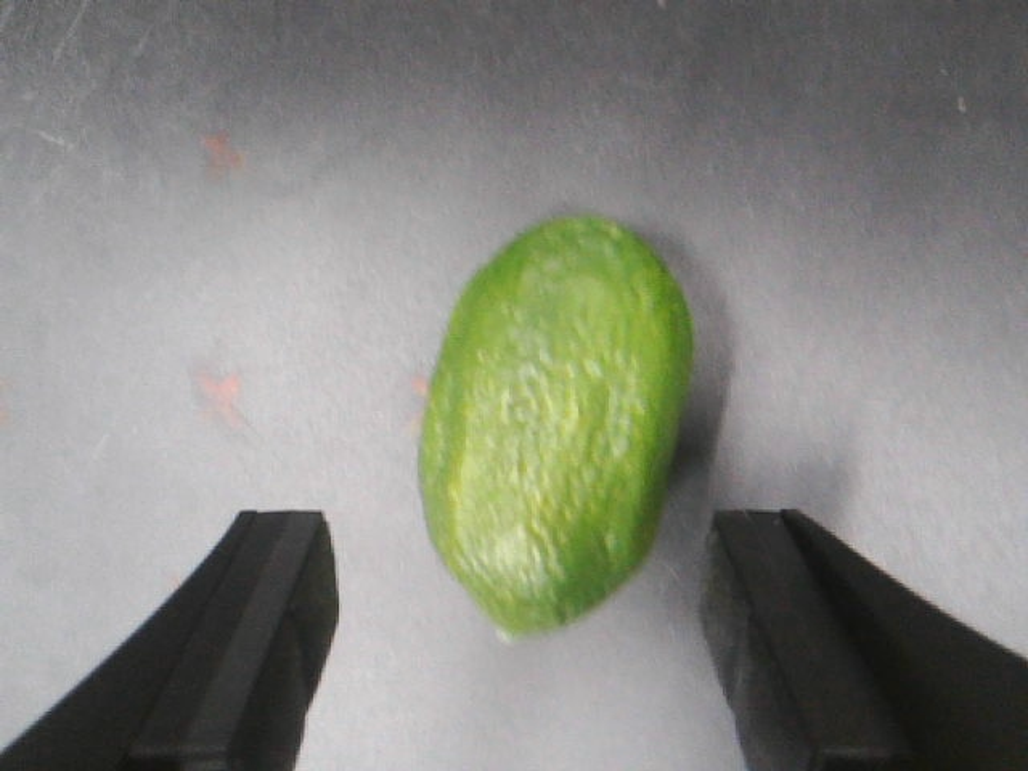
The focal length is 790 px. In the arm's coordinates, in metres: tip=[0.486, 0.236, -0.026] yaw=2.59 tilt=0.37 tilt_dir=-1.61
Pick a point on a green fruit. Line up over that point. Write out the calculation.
Green fruit: pixel (562, 376)
Where the gripper would land: (531, 523)
Gap right in the image ≈ 0.005 m
Gap up in the image ≈ 0.026 m
Image right, in the arm's axes = (cos(yaw), sin(yaw)) = (cos(2.59), sin(2.59)) = (-0.852, 0.524)
Image up, in the arm's axes = (-sin(yaw), cos(yaw)) = (-0.524, -0.852)
Move = gap right × image right + gap up × image up = 0.005 × (-0.852, 0.524) + 0.026 × (-0.524, -0.852) = (-0.018, -0.020) m
Goal = tip + move = (0.486, 0.236) + (-0.018, -0.020) = (0.468, 0.216) m
Length of the move = √((-0.018)² + (-0.020)²) = 0.027 m
Lined up already (within 0.02 m)? 0.027 ≥ 0.02, so no
